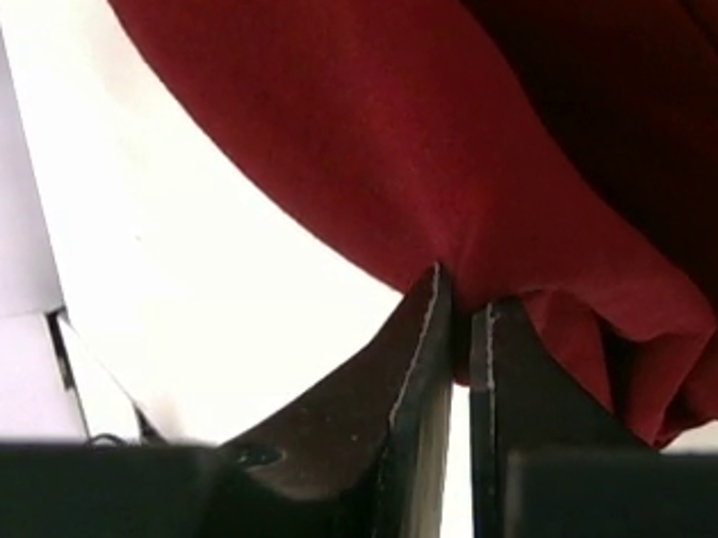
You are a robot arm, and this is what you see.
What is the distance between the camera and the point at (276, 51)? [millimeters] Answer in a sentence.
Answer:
The point at (276, 51) sits 185 millimeters from the camera.
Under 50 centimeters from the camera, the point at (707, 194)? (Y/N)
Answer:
Y
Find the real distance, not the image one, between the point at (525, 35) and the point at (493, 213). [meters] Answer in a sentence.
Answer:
A straight line from the point at (525, 35) to the point at (493, 213) would be 0.128 meters long.
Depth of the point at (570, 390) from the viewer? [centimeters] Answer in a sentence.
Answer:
The distance from the camera to the point at (570, 390) is 9.0 centimeters.
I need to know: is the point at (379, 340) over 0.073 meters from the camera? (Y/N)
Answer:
Y
